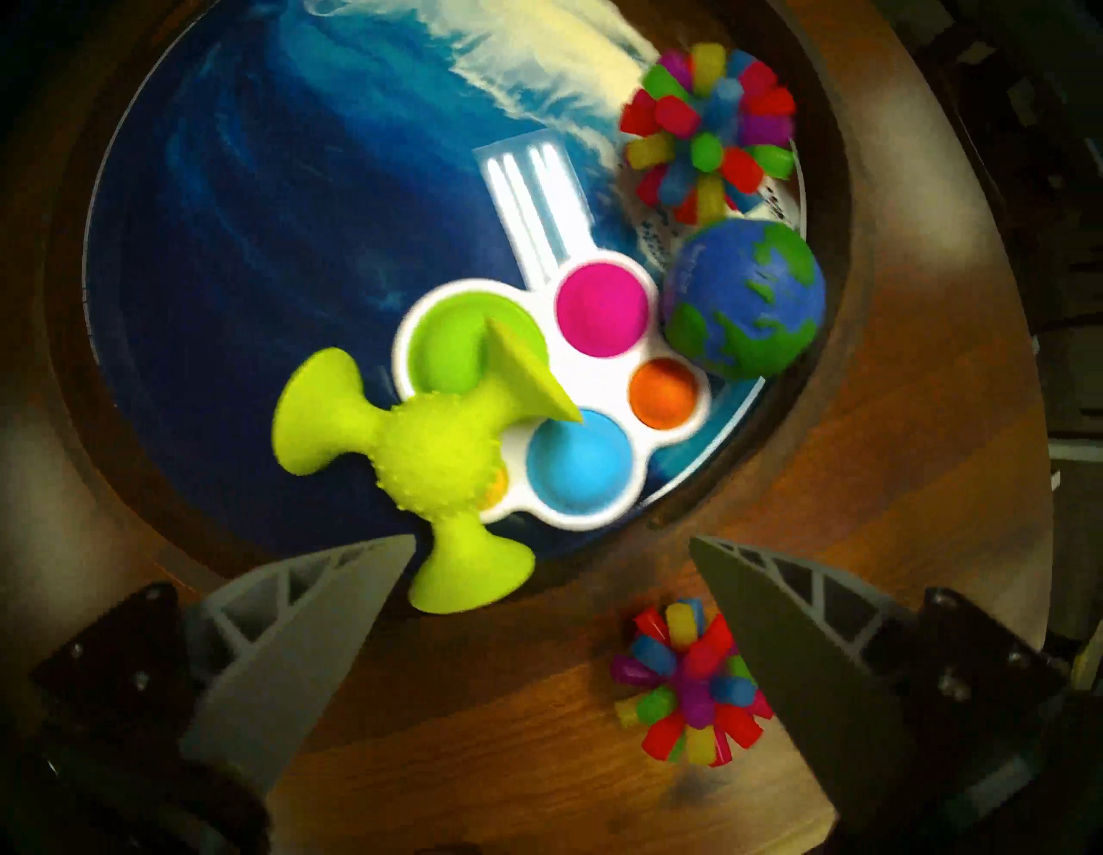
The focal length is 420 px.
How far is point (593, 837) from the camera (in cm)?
21.5
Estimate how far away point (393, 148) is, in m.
0.181
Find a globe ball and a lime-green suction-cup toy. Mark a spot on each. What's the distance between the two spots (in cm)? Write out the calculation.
Globe ball: pixel (744, 298), depth ≈ 14.0 cm
Lime-green suction-cup toy: pixel (419, 443), depth ≈ 13.5 cm
Difference across the image ≈ 12.1 cm
Depth difference = 14.0 - 13.5 = 0.5 cm
Distance = √(difference across the image² + depth difference²) = √(12.1² + 0.5²) = 12.1 cm
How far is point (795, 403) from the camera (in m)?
0.167
